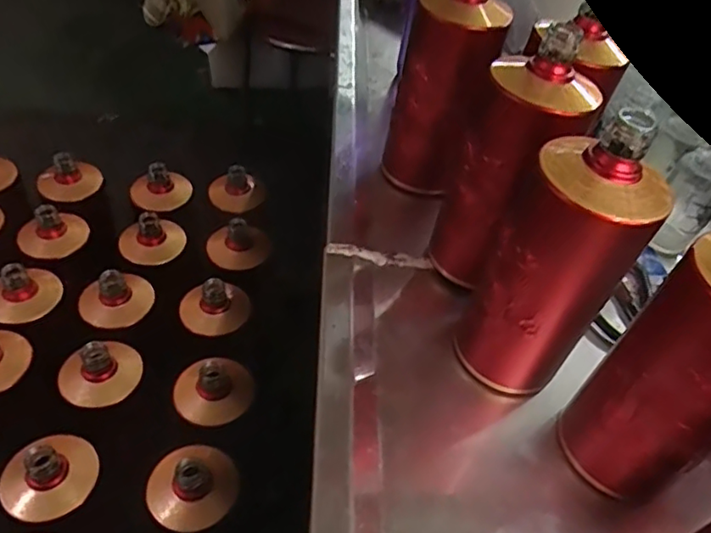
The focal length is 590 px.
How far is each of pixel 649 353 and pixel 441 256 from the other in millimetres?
221

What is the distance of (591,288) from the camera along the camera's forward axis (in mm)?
380

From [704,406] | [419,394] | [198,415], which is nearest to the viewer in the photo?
[704,406]

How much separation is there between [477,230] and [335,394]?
0.20 m

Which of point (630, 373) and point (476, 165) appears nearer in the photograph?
point (630, 373)

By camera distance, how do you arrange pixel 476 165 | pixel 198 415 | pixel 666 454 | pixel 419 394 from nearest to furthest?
pixel 666 454 → pixel 419 394 → pixel 476 165 → pixel 198 415

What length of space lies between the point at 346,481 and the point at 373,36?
0.66 m

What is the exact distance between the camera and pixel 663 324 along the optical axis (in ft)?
1.11

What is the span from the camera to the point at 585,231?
0.35 m

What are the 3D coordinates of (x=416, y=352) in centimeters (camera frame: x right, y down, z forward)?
(4.7, 6.6, 45.5)

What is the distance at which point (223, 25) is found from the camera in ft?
4.67

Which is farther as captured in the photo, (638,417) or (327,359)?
(327,359)

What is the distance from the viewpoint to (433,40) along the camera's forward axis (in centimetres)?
49.4

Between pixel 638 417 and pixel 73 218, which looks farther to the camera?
pixel 73 218

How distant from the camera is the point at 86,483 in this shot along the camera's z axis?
53.0 centimetres

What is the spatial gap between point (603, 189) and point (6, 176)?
74.8 cm

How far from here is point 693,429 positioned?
0.33m

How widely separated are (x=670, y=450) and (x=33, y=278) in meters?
0.65

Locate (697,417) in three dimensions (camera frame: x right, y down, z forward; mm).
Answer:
(188, 83, 324)

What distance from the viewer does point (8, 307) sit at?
641 mm

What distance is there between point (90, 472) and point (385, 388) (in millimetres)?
299

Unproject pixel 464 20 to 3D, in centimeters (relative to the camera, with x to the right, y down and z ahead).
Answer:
(9.1, -20.6, 49.6)

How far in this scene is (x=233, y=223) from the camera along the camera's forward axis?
2.436 ft
